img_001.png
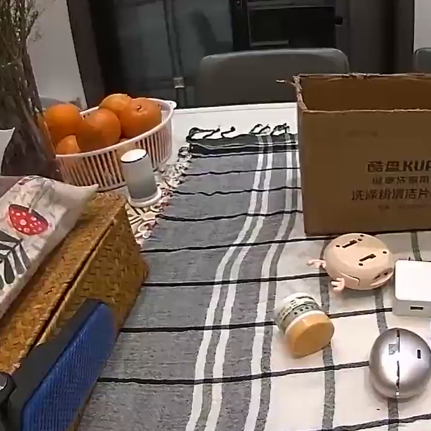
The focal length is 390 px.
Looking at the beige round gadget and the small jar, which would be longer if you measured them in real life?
the beige round gadget
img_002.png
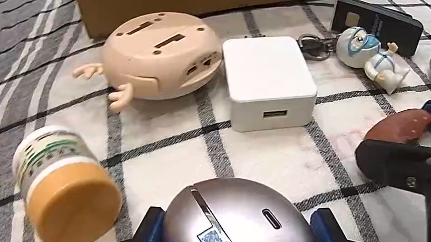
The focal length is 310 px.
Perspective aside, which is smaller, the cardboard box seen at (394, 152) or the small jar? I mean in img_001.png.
the small jar
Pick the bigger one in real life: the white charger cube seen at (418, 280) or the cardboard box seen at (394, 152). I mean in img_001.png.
the cardboard box
